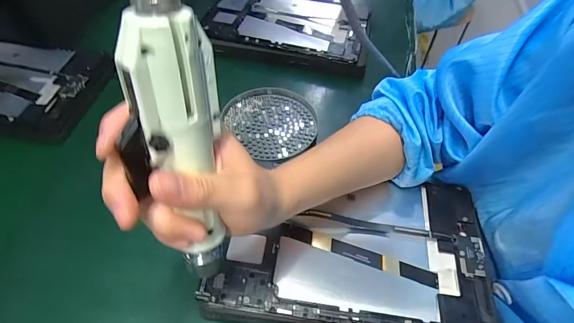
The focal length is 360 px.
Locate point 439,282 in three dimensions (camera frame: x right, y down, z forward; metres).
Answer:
(0.132, 0.104, 0.312)

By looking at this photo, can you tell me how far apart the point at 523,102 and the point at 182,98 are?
0.237 meters

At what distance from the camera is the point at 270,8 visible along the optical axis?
566 millimetres

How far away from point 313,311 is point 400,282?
3.21 inches

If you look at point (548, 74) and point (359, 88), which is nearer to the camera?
point (548, 74)

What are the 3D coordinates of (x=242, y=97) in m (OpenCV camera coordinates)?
(-0.056, -0.081, 0.456)

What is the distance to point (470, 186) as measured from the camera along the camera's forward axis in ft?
1.200

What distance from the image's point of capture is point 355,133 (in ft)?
1.097

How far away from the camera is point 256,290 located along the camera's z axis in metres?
0.300

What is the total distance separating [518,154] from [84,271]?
378 millimetres

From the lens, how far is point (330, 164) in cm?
29.4

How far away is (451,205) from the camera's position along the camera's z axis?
0.358m

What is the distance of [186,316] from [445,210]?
0.847ft

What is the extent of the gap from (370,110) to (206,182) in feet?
0.683

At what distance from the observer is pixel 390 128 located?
1.089ft

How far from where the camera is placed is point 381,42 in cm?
54.7

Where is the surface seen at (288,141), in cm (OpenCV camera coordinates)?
(0.2, -2.4, 42.1)

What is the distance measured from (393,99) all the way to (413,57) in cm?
22.9

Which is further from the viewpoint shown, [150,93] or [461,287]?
[461,287]

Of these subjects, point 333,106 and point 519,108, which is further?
point 333,106

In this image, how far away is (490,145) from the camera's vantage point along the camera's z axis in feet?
0.971

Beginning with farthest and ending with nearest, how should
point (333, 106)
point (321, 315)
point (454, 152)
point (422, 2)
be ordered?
point (422, 2), point (333, 106), point (454, 152), point (321, 315)

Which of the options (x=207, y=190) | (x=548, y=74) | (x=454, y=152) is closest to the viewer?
(x=207, y=190)
